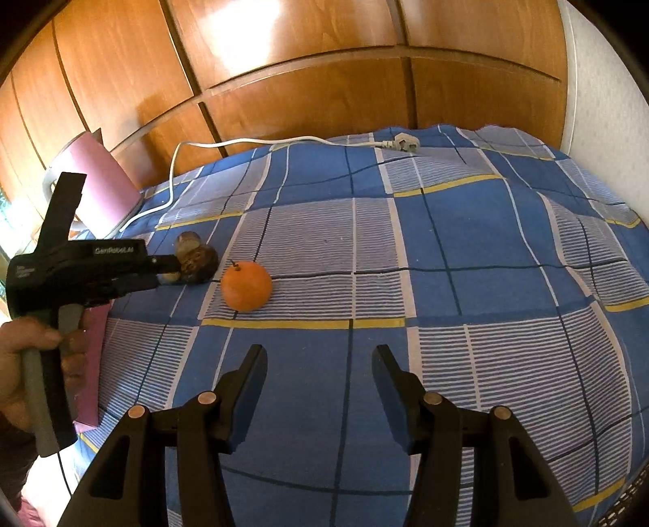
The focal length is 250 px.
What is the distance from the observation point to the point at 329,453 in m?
0.114

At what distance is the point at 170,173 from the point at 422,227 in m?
0.390

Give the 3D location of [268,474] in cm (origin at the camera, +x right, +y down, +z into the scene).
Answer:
(-2.9, 11.0, 11.0)

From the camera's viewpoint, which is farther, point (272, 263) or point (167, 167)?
point (167, 167)

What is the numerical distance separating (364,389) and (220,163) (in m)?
0.467

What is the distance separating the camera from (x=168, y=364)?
6.83 inches

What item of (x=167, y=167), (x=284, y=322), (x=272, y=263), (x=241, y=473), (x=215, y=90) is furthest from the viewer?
(x=167, y=167)

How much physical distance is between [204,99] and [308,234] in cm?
40.4

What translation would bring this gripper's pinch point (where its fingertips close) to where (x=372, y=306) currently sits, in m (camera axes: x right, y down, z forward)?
(0.036, -0.020, 0.044)

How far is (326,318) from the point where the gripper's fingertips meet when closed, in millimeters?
48

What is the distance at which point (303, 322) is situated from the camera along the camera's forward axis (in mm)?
178

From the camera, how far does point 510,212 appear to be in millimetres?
185

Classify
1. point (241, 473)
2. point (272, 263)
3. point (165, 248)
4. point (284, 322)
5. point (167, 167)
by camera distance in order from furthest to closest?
1. point (167, 167)
2. point (165, 248)
3. point (272, 263)
4. point (284, 322)
5. point (241, 473)

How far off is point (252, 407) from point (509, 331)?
6.49 inches

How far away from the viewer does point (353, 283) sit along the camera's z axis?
7.50 inches

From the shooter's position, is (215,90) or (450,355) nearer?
(450,355)

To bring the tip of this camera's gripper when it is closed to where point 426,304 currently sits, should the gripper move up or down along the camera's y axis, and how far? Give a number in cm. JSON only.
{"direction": "up", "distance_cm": 2.1}

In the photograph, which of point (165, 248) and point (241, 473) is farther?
point (165, 248)

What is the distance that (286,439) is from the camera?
124 mm

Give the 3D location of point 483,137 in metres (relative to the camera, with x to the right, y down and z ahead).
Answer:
(0.293, -0.260, 0.318)

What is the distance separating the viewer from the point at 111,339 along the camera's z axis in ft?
0.666

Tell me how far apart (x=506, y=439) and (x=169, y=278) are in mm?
293

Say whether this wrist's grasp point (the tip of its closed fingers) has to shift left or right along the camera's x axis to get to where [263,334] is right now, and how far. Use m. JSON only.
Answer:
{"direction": "left", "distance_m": 0.042}

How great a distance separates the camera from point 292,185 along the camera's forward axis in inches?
12.03

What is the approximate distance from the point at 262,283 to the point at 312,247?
67 mm

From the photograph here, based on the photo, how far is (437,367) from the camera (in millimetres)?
134

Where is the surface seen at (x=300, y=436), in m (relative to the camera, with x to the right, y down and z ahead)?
(-0.011, 0.089, 0.124)
